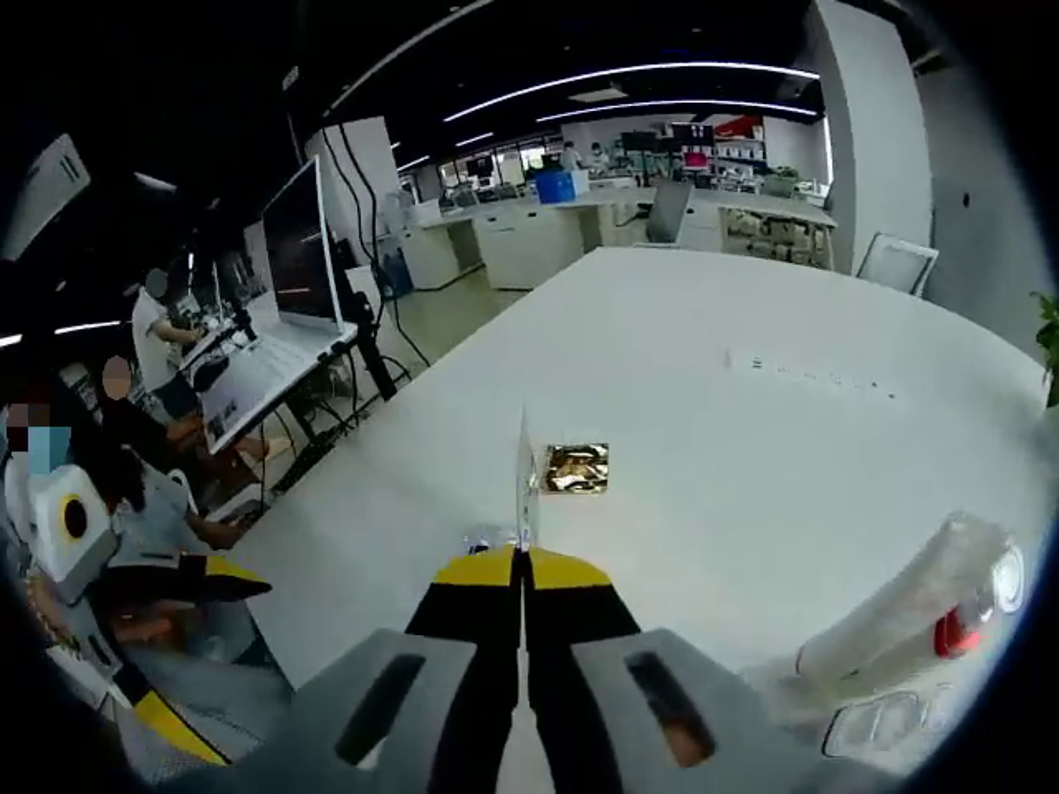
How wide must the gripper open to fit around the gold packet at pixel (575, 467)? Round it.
6 centimetres or so.
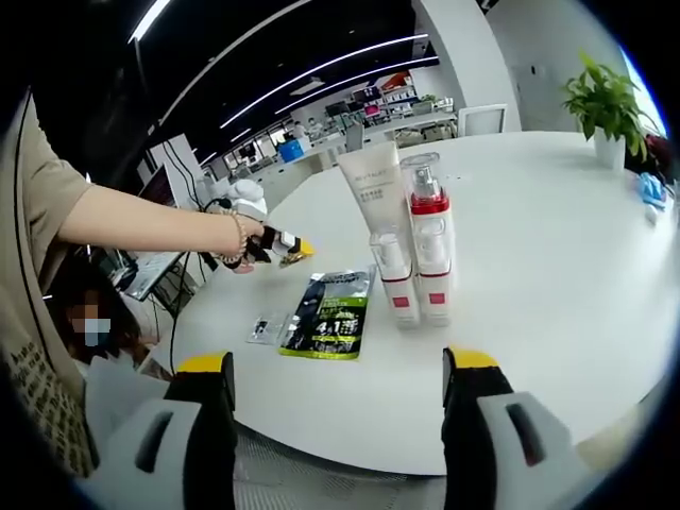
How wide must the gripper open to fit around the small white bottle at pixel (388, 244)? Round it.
3 centimetres or so.
